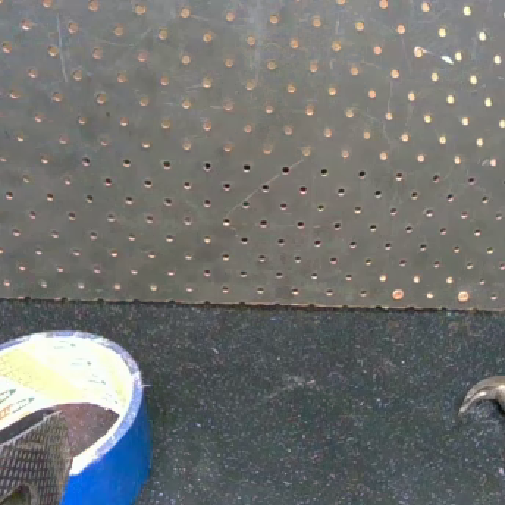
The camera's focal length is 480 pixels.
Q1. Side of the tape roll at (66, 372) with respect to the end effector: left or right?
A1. Looks like left.

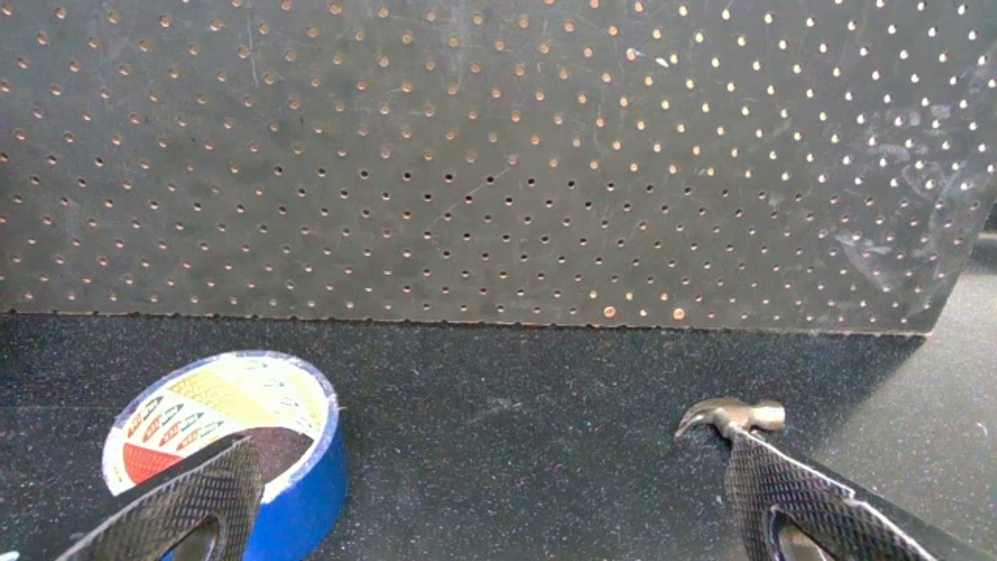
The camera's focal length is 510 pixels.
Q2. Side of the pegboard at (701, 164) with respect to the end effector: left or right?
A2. Looks like right.

